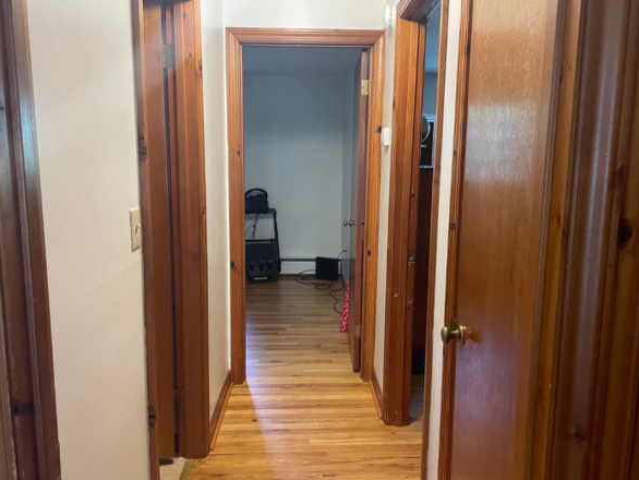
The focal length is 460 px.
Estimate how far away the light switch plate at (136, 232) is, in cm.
111.5
